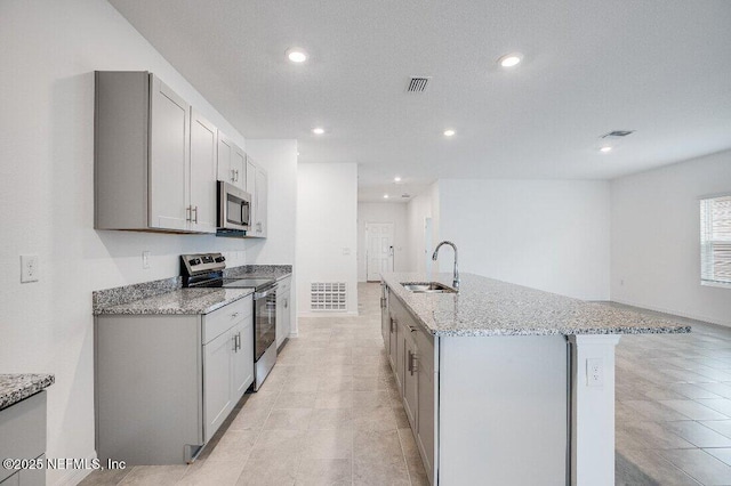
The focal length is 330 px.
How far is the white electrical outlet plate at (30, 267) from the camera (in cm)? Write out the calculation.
Opposite edges: (29, 255), (29, 283)
Physical span ≈ 12.4 cm
Apparent span = 283 - 255 = 28 px
Distance = focal length · physical span / apparent span = 330 · 12.4 / 28 = 146.1 cm
